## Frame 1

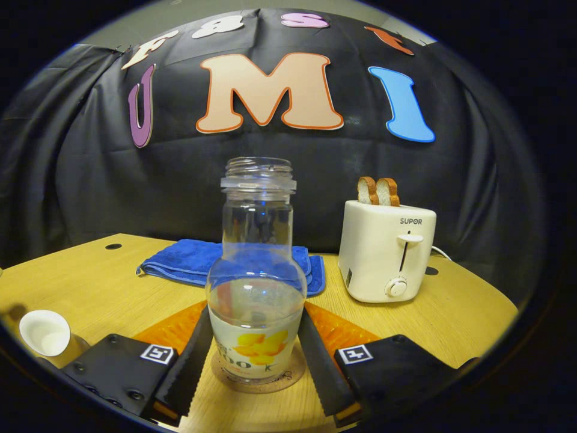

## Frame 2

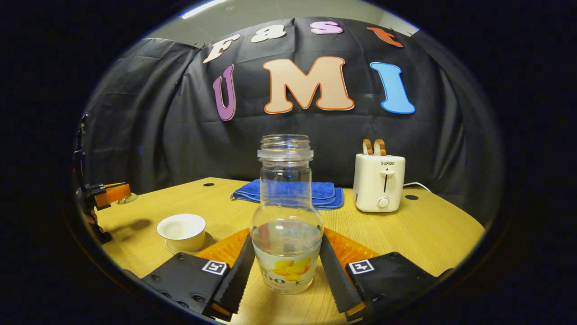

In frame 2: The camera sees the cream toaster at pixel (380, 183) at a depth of 297 millimeters.
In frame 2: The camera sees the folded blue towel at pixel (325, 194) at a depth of 428 millimeters.
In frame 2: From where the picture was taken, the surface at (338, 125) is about 516 millimeters away.
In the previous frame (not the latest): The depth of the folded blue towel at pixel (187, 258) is 352 millimeters.
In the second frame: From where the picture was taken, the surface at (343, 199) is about 415 millimeters away.
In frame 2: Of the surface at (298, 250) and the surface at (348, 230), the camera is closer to the surface at (298, 250).
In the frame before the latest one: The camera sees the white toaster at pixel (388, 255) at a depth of 236 millimeters.
